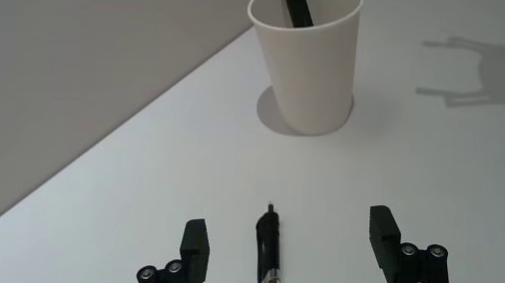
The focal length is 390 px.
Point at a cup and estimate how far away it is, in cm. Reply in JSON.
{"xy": [309, 61], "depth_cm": 29.0}
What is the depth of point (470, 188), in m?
0.280
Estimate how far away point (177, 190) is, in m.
0.309
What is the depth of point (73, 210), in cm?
30.4
